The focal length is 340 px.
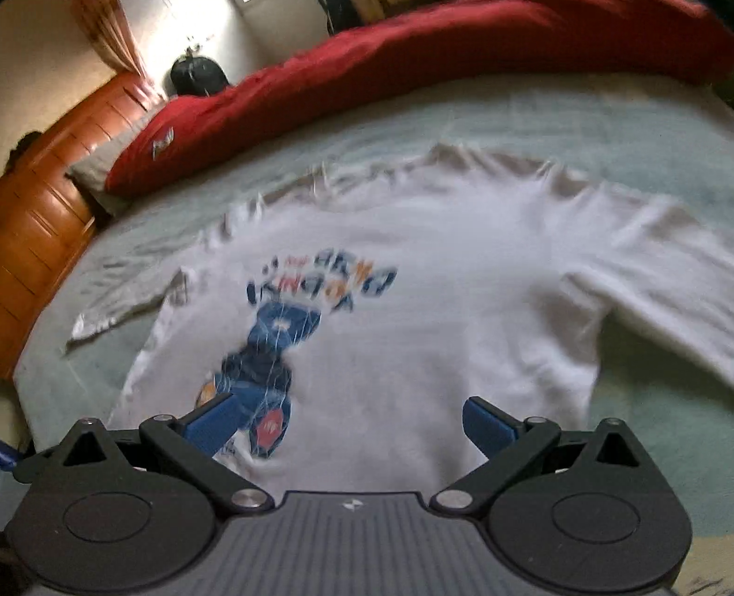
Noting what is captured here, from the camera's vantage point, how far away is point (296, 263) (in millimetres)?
308

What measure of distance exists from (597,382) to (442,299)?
0.109 metres

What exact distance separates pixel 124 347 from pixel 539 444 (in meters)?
0.477

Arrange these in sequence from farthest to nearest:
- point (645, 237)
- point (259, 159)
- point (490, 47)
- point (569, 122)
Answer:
point (259, 159)
point (490, 47)
point (569, 122)
point (645, 237)

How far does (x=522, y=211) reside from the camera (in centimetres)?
24.4

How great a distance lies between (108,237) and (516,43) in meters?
1.206

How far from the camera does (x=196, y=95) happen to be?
1.486 metres

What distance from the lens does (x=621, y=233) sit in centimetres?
19.6

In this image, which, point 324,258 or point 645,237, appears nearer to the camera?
point 645,237

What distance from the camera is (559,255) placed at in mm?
206

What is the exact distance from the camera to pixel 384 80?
19.52 inches

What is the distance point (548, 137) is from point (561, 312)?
8.99 inches

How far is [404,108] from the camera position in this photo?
46.8 cm

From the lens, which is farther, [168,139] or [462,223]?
[168,139]

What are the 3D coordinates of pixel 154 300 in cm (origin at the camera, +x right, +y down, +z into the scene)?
(-27.6, 0.0, 39.4)

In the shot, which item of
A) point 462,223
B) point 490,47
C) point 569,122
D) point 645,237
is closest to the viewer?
point 645,237

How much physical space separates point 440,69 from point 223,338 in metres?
0.496

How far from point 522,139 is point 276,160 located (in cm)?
39.9

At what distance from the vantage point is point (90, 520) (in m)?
0.036

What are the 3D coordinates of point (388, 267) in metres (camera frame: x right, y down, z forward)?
(0.016, -0.023, 0.256)

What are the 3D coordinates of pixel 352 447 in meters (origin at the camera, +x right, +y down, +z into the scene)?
(-0.007, 0.083, 0.181)

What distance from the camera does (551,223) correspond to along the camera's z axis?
0.226 m

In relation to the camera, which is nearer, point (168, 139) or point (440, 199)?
point (440, 199)
